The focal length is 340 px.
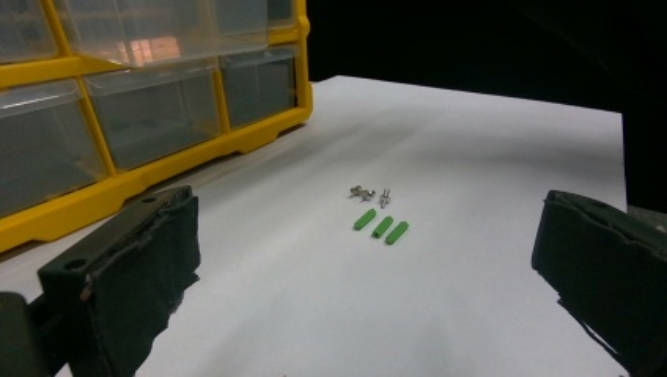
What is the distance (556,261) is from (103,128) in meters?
0.305

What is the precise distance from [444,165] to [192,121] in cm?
25.7

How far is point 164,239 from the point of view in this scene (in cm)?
7.5

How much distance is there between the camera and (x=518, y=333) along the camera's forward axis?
0.581 ft

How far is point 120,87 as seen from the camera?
25.8 cm

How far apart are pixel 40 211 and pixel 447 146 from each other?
1.250ft

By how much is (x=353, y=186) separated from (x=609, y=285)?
248 millimetres

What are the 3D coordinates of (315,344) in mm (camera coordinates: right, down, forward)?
(-8, 80, 172)

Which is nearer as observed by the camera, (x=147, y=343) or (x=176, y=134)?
(x=147, y=343)

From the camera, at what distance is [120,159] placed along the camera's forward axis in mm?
283

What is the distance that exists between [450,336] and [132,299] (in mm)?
160

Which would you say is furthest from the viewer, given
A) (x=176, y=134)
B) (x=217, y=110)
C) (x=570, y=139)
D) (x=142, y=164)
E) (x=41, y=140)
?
(x=570, y=139)

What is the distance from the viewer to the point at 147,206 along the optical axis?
0.258ft

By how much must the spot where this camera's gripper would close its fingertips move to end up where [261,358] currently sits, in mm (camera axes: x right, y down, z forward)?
(-45, 77, 52)

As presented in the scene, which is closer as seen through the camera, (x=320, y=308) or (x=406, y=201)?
(x=320, y=308)

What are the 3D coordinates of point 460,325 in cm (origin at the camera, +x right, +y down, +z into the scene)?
(6.9, 7.4, 18.2)

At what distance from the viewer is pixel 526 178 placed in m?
0.329

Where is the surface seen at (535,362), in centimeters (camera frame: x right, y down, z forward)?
(9.9, 8.4, 16.3)

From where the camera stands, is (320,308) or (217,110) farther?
(217,110)

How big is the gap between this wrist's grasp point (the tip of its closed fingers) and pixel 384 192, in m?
0.195

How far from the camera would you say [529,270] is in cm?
21.8

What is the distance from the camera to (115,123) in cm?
27.2

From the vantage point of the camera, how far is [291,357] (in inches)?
6.53

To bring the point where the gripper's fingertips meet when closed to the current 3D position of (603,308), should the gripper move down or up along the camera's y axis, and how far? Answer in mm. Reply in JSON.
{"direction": "down", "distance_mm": 20}

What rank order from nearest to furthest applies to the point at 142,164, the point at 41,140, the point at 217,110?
the point at 41,140 → the point at 142,164 → the point at 217,110

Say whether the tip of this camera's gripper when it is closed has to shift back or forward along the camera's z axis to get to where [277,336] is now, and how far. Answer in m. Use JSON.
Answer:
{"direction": "forward", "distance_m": 0.063}

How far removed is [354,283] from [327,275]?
1.8 cm
